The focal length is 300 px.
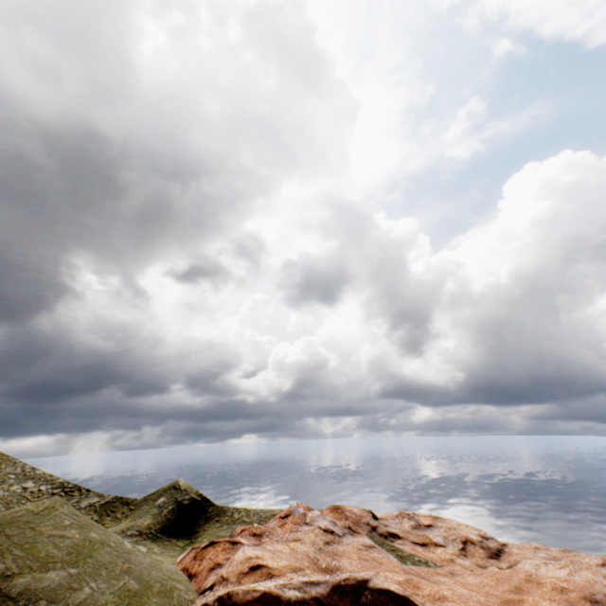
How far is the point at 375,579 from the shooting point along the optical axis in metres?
16.0

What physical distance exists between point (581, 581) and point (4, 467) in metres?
62.6

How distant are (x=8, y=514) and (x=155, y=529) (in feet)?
58.8

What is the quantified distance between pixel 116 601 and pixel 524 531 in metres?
87.2

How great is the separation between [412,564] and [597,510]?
90.7m

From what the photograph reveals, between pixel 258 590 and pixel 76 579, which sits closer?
pixel 76 579

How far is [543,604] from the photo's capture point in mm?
21453

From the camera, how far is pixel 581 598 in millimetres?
22828

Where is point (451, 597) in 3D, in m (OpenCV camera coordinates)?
(9.11, 18.07, 18.62)

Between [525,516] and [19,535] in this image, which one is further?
[525,516]

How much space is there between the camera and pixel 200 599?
1583 cm

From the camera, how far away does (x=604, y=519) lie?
241 feet

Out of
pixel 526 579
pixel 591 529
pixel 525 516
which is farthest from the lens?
pixel 525 516

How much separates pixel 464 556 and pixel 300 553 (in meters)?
21.5

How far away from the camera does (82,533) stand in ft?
52.3

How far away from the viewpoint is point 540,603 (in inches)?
850

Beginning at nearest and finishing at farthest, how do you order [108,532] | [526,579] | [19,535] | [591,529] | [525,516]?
[19,535], [108,532], [526,579], [591,529], [525,516]

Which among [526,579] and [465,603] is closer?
[465,603]

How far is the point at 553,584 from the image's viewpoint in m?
24.3

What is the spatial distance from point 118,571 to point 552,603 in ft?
94.1

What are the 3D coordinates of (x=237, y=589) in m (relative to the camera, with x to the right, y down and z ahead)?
(-3.34, 14.52, 15.36)

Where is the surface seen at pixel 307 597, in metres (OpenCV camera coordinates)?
(0.22, 15.03, 15.44)

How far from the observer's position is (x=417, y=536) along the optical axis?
33.2 metres
